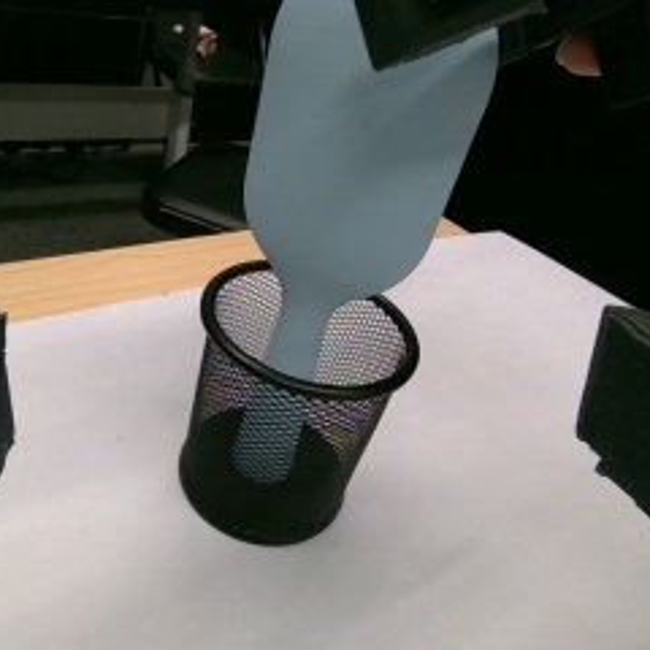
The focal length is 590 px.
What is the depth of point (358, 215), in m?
0.20
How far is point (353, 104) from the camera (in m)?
0.18
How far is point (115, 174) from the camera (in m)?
2.09
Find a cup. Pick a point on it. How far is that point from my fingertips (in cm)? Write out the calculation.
Where the fingertips would meet: pixel (307, 364), depth ≈ 11.4 cm
Cup: pixel (299, 407), depth ≈ 21.3 cm
Ahead = object depth − fingertip depth = 21.3 − 11.4 = 9.9 cm
Right of the fingertips ≈ 0.6 cm
Down from the fingertips ≈ 2.2 cm
Distance = √(ahead² + right² + down²) = √(9.9² + 0.6² + 2.2²) = 10.2 cm
